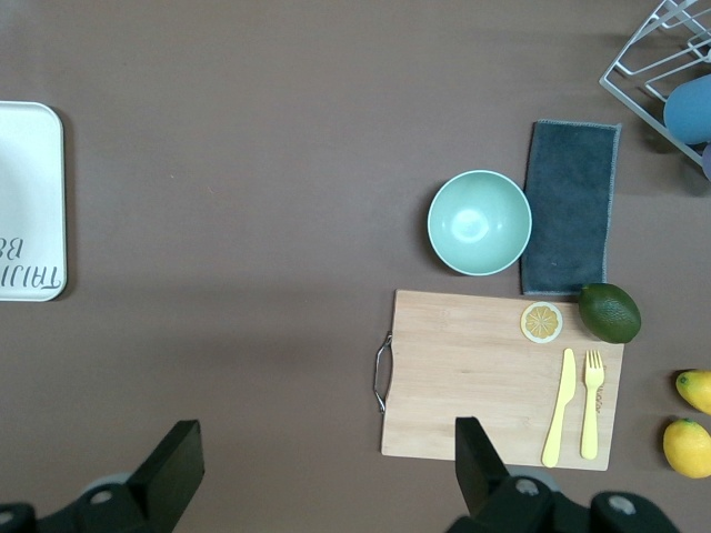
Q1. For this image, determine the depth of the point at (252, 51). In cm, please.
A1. ~56.7cm

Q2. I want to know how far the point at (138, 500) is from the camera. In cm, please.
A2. ~11.0cm

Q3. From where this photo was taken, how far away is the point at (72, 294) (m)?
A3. ~0.589m

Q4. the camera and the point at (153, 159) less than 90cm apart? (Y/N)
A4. Y

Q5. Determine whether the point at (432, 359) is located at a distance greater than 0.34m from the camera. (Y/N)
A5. Y

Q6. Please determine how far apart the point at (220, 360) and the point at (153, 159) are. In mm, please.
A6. ~289mm

